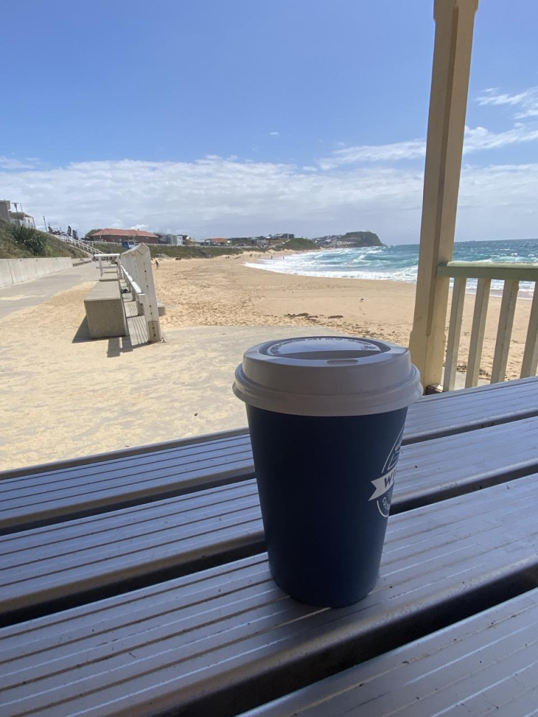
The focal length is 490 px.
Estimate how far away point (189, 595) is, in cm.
25.9
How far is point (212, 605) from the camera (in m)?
0.252
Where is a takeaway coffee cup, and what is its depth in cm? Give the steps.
Pixel: (326, 456)
Edge pixels: (323, 605), (328, 336)
Size in pixels = √((328 - 323)² + (605 - 336)²) = 269 px
True size ≈ 12.9 cm
Distance = focal length · true size / size in pixels = 490 · 12.9 / 269 = 23.5 cm
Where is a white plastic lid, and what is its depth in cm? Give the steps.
Pixel: (328, 377)
Edge pixels: (236, 375), (418, 378)
Size in pixels = √((418 - 236)² + (378 - 375)²) = 182 px
True size ≈ 8.5 cm
Distance = focal length · true size / size in pixels = 490 · 8.5 / 182 = 22.9 cm
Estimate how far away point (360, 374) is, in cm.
22.3
